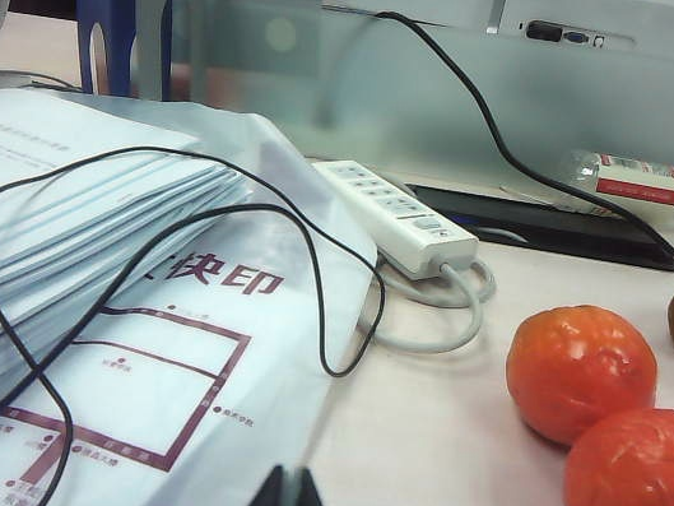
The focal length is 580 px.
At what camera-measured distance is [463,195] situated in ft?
2.055

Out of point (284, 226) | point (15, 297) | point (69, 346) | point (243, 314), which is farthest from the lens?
point (284, 226)

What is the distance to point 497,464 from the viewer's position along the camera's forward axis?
310mm

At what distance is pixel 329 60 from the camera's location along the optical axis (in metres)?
0.633

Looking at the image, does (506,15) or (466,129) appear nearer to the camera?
(466,129)

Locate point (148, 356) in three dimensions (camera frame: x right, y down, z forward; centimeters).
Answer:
(-10.0, 5.5, 31.0)

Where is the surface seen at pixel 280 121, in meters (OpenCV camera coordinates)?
(-0.066, -0.154, 0.678)

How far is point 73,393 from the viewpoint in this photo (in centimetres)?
28.1

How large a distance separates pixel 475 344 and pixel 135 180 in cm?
25.2

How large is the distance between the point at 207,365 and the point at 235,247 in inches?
4.82

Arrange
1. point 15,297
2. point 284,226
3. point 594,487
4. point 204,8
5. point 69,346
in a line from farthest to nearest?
point 204,8 → point 284,226 → point 69,346 → point 15,297 → point 594,487

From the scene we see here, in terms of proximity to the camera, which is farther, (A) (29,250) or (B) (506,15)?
(B) (506,15)

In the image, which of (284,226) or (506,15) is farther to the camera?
(506,15)

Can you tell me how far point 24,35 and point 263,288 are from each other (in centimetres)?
86.1

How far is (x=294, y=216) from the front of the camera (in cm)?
42.8

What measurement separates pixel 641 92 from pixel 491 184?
17.8cm

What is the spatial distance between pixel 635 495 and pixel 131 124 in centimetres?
41.1

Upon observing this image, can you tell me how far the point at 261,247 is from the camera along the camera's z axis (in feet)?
1.377

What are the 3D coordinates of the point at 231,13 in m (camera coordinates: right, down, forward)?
(-0.113, -0.257, 0.622)

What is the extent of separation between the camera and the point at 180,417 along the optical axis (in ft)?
0.919

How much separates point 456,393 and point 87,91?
448 millimetres

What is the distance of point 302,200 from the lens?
1.477 feet

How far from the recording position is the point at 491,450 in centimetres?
31.8
